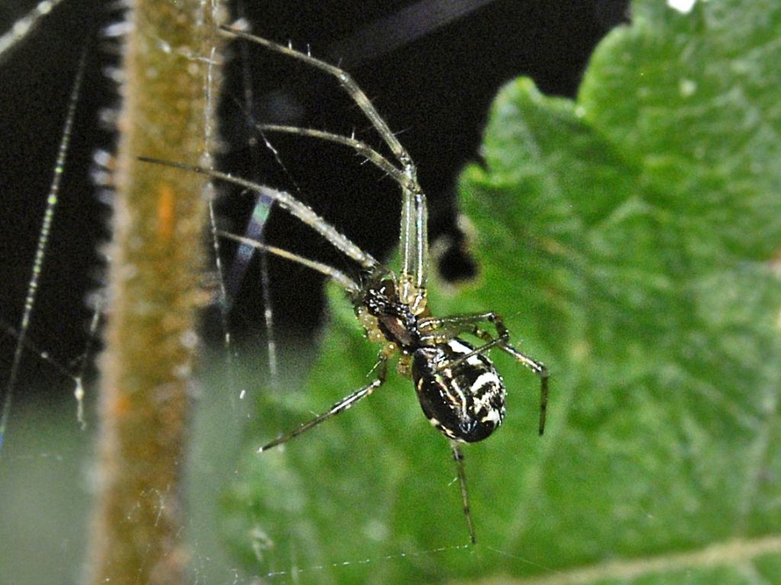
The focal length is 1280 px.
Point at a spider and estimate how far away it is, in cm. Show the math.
Pixel: (400, 300)
Edge pixels: (228, 27), (474, 543)
Size in pixels = √((474 - 228)² + (543 - 27)²) = 572 px
Physical size ≈ 1.4 cm
Distance = focal length × physical size / size in pixels = 1280 × 1.4 / 572 = 3.1 cm
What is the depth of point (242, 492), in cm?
3.5
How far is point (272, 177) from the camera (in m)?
0.033
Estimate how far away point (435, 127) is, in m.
0.034
